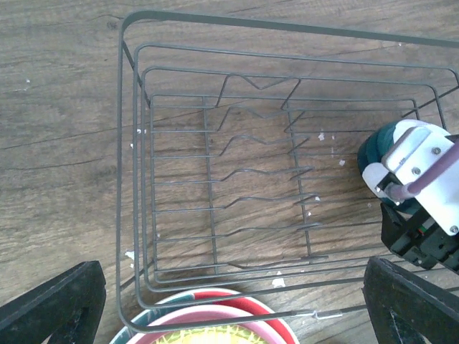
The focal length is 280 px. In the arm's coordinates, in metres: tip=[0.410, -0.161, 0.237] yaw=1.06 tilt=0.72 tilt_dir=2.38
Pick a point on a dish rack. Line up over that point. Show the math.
Dish rack: at (239, 179)
Spot straight below the gripper: (189, 258)
Offset right in the picture ~ 0.056 m
Offset up in the picture ~ 0.090 m
Picture right, in the arm's axes = (cos(yaw), sin(yaw)) = (cos(1.06), sin(1.06)) = (0.489, 0.872)
Picture up, in the arm's axes = (-sin(yaw), cos(yaw)) = (-0.872, 0.489)
Move = offset right * picture right + offset up * picture up = 0.056 * (0.489, 0.872) + 0.090 * (-0.872, 0.489) = (-0.051, 0.093) m
New position = tip + move = (0.410, -0.161) + (-0.051, 0.093) = (0.359, -0.068) m
Distance to move = sqrt((-0.051)**2 + 0.093**2) = 0.106 m
Already lined up (within 0.02 m)? 0.106 >= 0.02, so no
